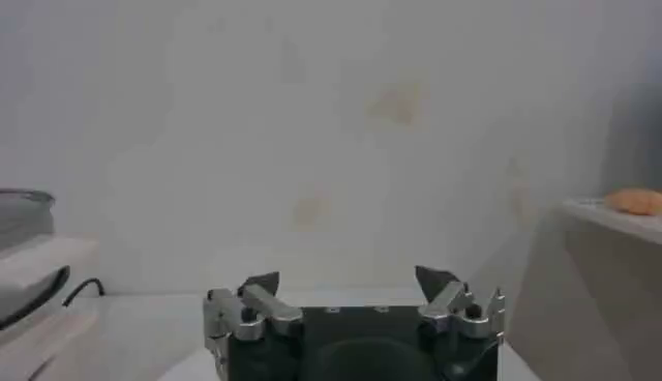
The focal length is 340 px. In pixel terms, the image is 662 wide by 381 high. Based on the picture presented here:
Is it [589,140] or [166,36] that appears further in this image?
[589,140]

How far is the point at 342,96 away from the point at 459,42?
20.7 cm

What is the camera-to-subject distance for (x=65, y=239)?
0.881ft

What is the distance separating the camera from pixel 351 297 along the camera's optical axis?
57.3cm

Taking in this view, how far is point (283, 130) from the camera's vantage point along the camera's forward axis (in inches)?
21.68

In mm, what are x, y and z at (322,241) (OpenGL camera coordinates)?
(-20, -81, -592)

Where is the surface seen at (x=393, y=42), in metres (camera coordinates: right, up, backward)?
(0.096, 0.242, -0.534)

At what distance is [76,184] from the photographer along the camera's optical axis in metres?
0.546

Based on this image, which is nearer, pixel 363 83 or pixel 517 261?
pixel 363 83

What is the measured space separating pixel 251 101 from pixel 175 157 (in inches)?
6.11

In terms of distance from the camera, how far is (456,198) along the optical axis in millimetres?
592

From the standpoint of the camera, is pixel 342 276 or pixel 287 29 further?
pixel 342 276

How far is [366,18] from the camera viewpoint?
524mm

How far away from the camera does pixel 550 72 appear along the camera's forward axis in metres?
0.559

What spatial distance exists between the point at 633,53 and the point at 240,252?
0.747 m

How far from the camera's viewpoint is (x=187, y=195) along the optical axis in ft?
1.842

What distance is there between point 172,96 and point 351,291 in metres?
0.436

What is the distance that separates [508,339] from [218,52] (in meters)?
0.733

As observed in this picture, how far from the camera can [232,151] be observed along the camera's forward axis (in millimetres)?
552

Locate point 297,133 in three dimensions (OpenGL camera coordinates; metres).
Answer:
(-0.059, 0.102, -0.553)

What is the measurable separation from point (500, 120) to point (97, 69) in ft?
2.141
